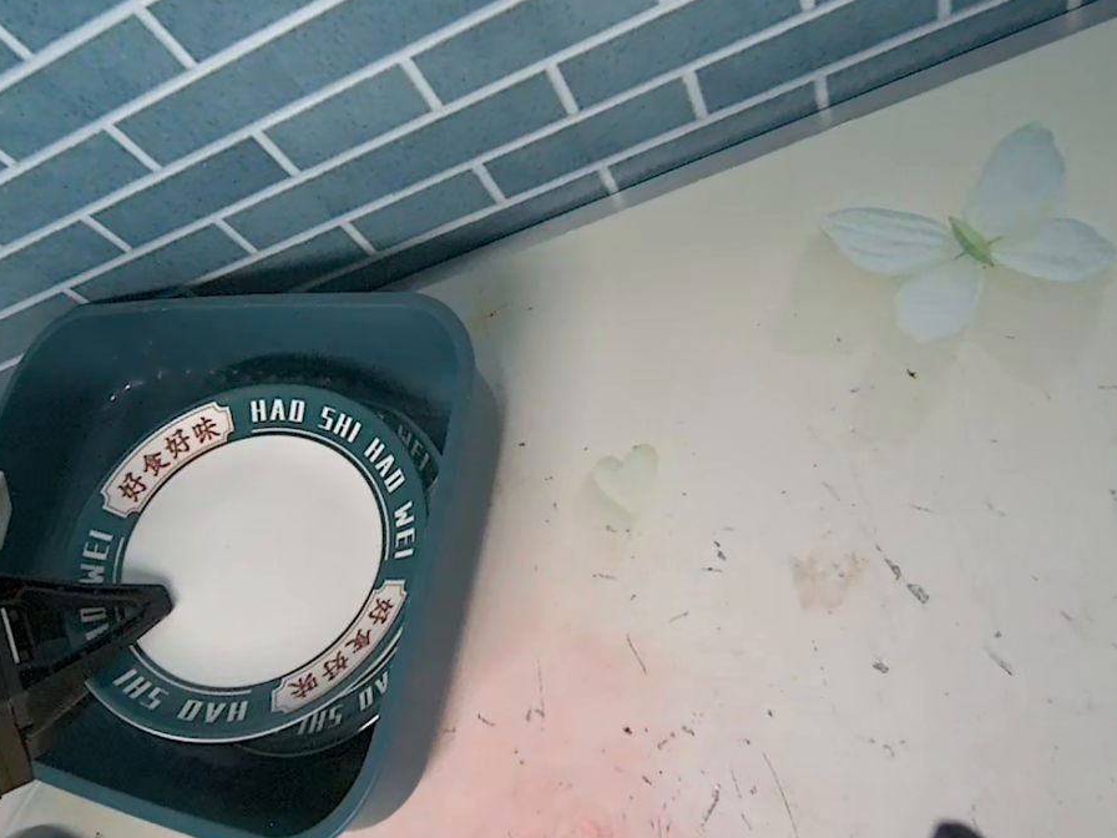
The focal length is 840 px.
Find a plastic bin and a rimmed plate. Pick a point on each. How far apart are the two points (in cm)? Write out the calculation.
Plastic bin: at (126, 362), depth ≈ 57.5 cm
Rimmed plate: at (259, 506), depth ≈ 44.6 cm
Difference in the image plane ≈ 14.6 cm
Depth difference = 57.5 - 44.6 = 12.9 cm
Total distance = √(difference in the image plane² + depth difference²) = √(14.6² + 12.9²) = 19.5 cm
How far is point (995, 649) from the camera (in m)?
0.325
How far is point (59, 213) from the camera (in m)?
0.489
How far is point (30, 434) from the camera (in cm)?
55.5
